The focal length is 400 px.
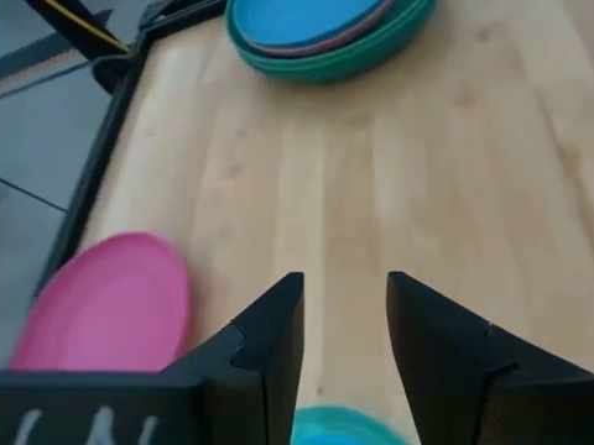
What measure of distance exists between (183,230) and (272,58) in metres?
0.201

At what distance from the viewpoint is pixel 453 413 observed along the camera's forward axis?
0.069m

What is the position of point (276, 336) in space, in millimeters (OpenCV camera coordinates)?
(-3, 20, 68)

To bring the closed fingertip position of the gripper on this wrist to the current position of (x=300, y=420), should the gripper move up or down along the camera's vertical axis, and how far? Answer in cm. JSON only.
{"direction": "down", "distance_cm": 11.5}

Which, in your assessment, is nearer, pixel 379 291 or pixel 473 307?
pixel 473 307

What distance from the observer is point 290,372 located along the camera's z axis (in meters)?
0.078

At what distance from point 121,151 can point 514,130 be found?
1.505ft

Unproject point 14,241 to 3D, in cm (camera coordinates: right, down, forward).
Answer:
(-150.9, 10.3, 216.6)

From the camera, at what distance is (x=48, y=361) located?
38.6 cm

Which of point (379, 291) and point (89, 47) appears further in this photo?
point (89, 47)

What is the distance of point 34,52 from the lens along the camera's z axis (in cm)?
359.0

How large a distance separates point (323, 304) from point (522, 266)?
143 millimetres

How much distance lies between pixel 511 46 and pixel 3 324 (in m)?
2.233

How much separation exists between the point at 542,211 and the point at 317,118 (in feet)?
0.756

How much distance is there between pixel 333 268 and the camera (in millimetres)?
321

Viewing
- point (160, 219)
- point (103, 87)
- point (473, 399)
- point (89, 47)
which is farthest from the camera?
point (89, 47)

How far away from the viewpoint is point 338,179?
14.33 inches

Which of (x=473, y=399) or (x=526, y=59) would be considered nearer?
(x=473, y=399)

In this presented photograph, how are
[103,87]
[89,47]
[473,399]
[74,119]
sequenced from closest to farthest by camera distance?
[473,399] < [103,87] < [89,47] < [74,119]

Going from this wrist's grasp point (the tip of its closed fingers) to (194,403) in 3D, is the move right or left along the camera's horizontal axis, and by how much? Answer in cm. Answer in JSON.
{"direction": "left", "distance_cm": 2.2}

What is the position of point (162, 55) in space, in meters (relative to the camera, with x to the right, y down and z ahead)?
(-0.207, -0.259, 0.627)

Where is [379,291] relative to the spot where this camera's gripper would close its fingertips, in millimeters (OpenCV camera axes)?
(48, 31, 187)

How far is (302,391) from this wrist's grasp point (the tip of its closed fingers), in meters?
0.199

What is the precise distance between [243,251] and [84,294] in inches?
7.06

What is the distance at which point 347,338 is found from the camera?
0.288 meters

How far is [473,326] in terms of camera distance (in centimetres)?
7.2

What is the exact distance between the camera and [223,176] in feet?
1.407
